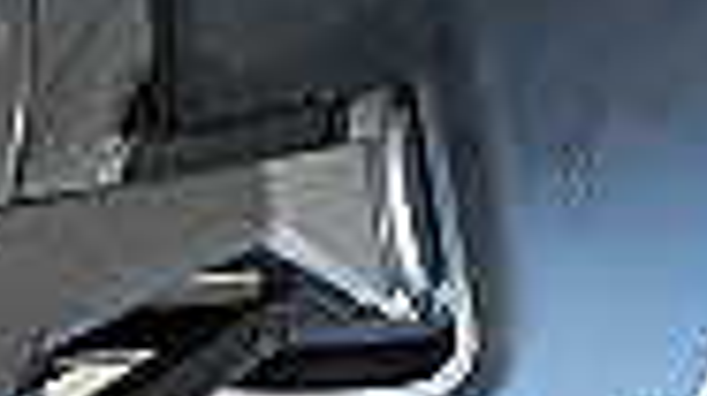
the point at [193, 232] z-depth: 19 centimetres
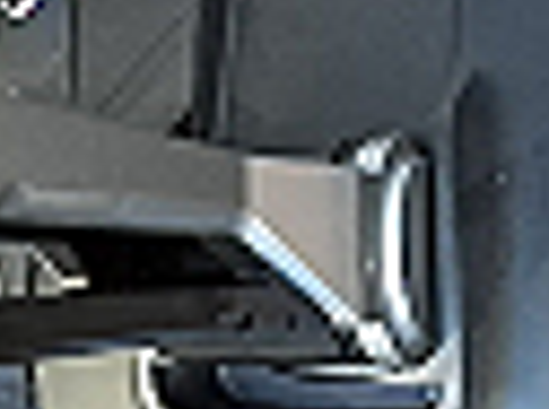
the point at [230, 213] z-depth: 30 centimetres
